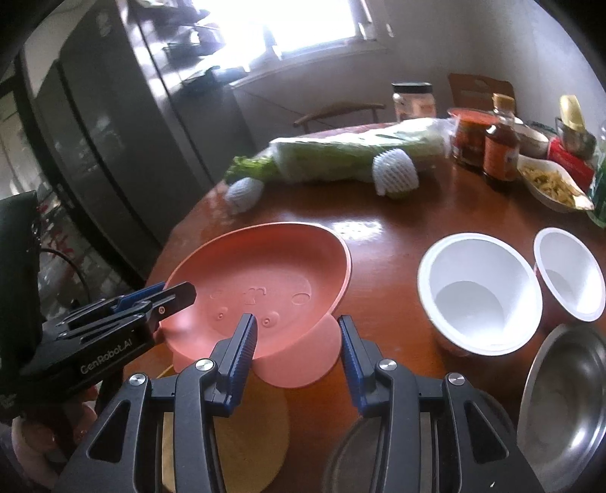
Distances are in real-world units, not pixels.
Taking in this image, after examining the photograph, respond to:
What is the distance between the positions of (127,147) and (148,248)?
645 mm

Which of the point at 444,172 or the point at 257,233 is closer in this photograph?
the point at 257,233

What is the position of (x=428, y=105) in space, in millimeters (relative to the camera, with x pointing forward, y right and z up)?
(365, 278, 330)

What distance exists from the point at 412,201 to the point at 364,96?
3.591 ft

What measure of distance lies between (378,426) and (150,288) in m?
0.214

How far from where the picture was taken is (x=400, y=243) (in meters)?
0.251

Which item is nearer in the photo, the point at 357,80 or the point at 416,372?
the point at 416,372

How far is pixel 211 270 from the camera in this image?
194mm

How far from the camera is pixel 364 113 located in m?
1.036

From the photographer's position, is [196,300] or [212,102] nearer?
[196,300]

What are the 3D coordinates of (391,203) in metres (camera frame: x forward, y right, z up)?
(0.304, 0.129, 0.080)

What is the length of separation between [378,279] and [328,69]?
124.7 centimetres

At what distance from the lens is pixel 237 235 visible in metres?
0.199

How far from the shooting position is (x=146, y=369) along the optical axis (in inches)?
8.73

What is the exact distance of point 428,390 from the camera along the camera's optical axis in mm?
65

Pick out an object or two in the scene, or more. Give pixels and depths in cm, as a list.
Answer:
- yellow plate [250, 429]: 15.2 cm

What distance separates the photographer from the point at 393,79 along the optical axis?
2.953 ft

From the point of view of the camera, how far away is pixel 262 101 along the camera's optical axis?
1.097 metres
